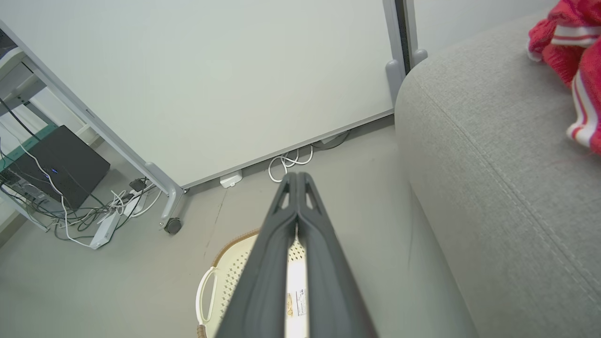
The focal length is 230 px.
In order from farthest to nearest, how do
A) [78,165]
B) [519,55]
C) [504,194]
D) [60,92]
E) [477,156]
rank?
1. [78,165]
2. [60,92]
3. [519,55]
4. [477,156]
5. [504,194]

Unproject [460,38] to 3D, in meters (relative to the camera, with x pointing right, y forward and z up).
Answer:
(0.463, 0.635, 0.371)

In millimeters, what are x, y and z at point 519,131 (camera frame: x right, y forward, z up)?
(217, 216, 36)

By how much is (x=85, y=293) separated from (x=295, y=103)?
1.138m

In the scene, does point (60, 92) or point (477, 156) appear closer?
point (477, 156)

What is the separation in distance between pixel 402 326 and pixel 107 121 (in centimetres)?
105.1

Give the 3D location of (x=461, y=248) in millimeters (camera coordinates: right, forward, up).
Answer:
(200, 274, -98)

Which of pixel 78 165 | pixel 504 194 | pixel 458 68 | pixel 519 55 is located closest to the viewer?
pixel 504 194

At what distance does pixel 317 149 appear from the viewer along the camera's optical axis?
0.933m

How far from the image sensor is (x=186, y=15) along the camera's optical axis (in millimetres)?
587

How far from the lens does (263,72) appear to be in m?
0.692

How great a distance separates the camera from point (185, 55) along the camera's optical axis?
653 millimetres

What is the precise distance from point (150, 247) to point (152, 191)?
0.455 m

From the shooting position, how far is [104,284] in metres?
0.881

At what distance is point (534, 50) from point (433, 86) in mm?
120

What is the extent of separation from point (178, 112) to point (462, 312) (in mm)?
916

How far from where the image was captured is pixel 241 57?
0.661 m

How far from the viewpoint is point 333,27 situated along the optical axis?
0.616 m

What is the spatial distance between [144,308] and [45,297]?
29.61 inches

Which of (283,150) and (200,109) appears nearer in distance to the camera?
(200,109)

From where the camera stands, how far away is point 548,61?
0.205 meters

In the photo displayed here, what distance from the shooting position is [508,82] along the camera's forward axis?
258 mm

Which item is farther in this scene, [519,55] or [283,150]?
[283,150]
